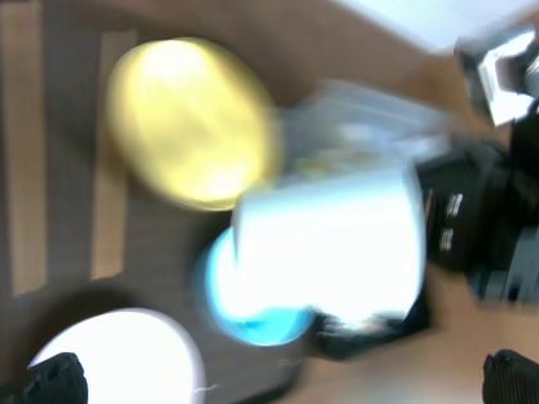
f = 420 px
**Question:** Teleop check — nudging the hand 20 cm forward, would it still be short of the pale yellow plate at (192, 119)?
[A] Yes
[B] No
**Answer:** [A]

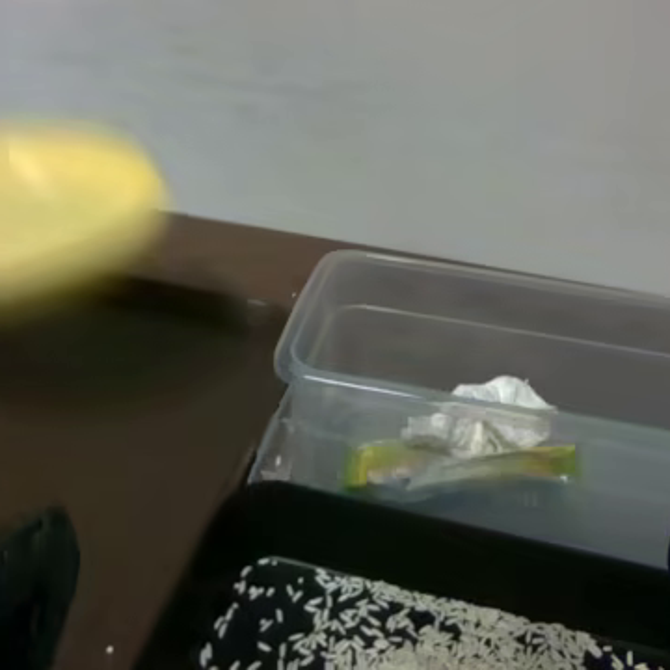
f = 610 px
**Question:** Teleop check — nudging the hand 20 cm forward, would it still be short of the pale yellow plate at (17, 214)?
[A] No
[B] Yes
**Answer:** [B]

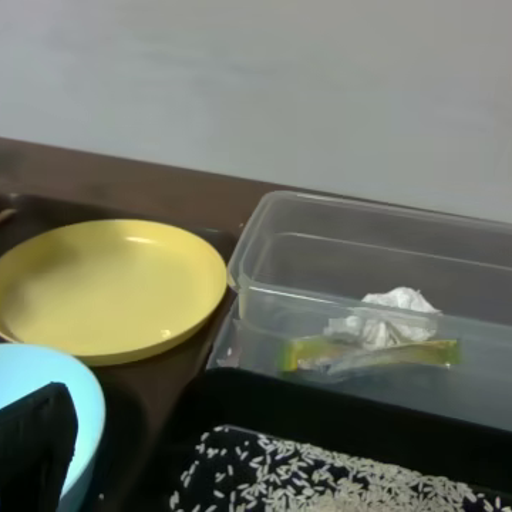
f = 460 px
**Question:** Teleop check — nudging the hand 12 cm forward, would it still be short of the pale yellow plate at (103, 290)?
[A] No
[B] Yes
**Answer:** [B]

